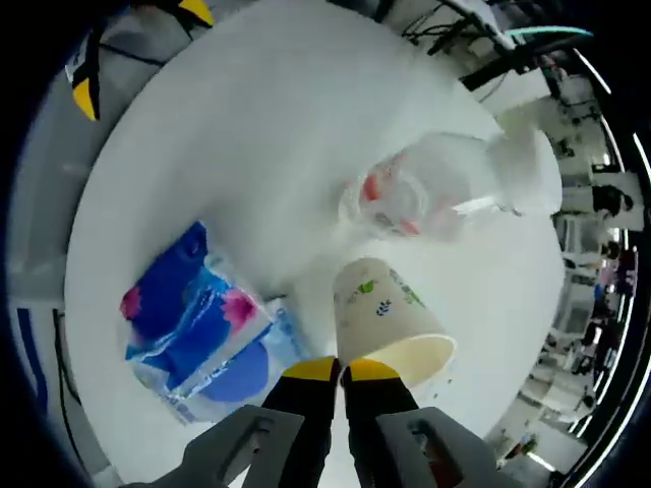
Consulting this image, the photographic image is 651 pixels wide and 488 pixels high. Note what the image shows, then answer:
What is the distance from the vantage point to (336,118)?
0.644ft

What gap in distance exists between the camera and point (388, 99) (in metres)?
0.212

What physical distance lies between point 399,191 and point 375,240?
0.120 m

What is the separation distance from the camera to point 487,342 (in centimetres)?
30.3

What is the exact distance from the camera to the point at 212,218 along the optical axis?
0.171 m

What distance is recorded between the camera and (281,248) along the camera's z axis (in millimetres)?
192

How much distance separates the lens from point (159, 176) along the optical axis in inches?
5.89

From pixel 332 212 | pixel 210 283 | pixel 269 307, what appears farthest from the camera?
pixel 332 212

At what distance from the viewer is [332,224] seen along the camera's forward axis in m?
0.203

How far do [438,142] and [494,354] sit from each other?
1.482ft

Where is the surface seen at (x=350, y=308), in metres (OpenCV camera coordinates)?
(0.008, 0.031, 0.117)

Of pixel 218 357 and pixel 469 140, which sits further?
pixel 218 357

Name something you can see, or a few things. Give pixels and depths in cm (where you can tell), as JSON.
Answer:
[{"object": "white paper cup", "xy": [390, 318], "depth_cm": 9.8}, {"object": "clear plastic water bottle", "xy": [448, 188]}, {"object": "blue plastic packet", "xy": [198, 325], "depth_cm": 13.7}, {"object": "white bench", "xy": [244, 153], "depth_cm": 17.4}]

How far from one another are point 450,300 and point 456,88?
353mm

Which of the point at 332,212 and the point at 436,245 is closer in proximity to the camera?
the point at 332,212

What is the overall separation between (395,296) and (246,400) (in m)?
0.197

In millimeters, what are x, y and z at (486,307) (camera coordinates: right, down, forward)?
(252, 91, 288)

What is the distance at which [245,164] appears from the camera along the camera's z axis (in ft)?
0.577
